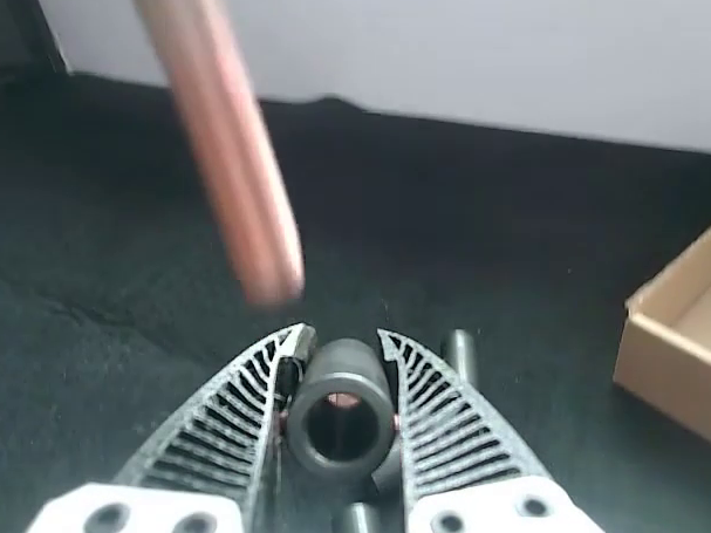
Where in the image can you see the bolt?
[227, 144]

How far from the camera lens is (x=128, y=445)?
0.243m

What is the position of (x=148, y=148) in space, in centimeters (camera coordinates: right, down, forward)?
(-18.8, -10.7, 48.2)

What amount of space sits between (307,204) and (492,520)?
1.059 feet

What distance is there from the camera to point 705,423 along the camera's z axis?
21.3 centimetres

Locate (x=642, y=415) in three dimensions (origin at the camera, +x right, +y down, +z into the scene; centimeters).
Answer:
(12.3, 6.4, 23.0)

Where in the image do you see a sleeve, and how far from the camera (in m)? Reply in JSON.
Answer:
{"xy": [336, 419], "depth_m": 0.114}

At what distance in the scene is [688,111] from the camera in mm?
374

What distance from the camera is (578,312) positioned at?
277 millimetres

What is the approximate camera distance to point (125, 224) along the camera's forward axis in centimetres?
38.6

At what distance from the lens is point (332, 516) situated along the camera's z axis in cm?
20.9

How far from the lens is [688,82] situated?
364 millimetres

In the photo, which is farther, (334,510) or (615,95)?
(615,95)

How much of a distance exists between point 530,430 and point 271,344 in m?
0.152

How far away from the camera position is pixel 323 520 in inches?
8.20

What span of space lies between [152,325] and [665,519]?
25.7 cm

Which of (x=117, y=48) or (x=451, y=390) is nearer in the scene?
(x=451, y=390)

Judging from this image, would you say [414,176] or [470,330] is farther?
[414,176]

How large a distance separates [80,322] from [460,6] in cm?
34.4
